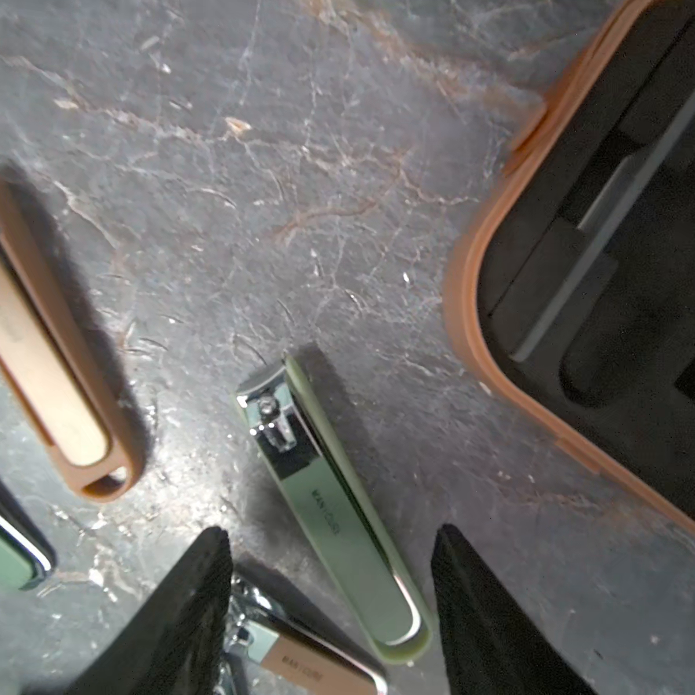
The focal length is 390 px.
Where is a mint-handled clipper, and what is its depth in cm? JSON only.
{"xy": [284, 416], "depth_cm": 10.4}
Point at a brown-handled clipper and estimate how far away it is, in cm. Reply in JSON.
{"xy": [6, 291], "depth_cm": 9.8}
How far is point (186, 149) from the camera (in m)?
0.110
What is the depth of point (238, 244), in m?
0.111
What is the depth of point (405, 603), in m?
0.115
